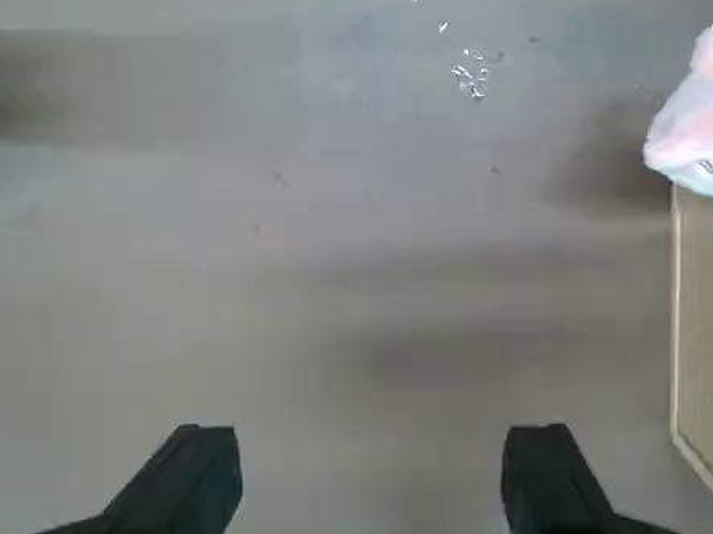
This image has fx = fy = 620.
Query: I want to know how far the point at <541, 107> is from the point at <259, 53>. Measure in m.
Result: 0.26
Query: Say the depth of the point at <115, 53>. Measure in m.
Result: 0.57
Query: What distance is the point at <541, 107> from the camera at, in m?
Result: 0.54
